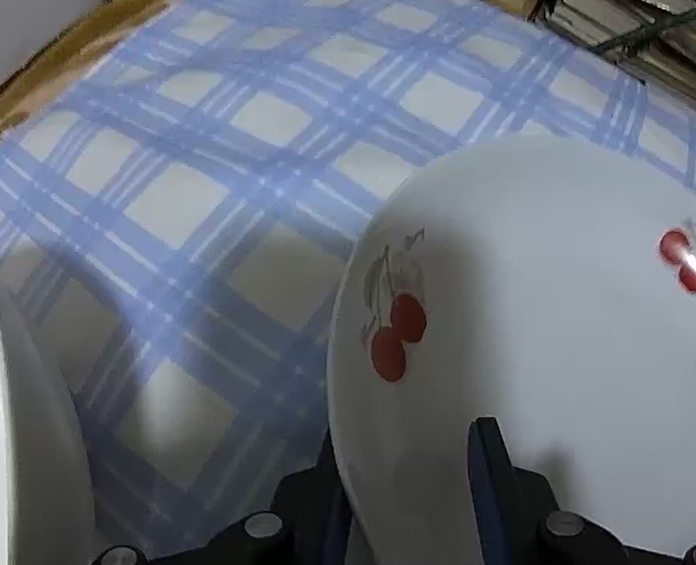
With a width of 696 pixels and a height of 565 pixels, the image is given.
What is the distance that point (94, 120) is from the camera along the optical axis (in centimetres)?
19.3

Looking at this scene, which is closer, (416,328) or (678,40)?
(416,328)

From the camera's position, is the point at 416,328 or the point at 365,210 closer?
the point at 416,328

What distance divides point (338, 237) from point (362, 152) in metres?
0.040

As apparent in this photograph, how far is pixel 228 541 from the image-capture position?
72 mm

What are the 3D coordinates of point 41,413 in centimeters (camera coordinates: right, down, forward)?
(-6.2, 2.5, 8.1)

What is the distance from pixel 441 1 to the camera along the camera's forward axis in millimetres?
251

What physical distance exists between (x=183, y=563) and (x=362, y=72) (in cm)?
19.7

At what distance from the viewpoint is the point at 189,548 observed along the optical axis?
0.112m

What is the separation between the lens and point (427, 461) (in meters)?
0.122

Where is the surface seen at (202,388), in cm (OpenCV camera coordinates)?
(-4.2, 3.0, 13.2)

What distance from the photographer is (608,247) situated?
162mm

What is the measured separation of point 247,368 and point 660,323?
0.479 ft

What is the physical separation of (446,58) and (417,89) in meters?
0.031

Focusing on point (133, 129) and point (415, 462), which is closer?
point (415, 462)

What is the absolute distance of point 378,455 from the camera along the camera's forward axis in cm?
11.1

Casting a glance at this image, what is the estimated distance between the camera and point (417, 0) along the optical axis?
248mm

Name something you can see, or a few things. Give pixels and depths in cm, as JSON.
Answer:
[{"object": "blue checked tablecloth", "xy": [203, 127], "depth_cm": 18.4}]
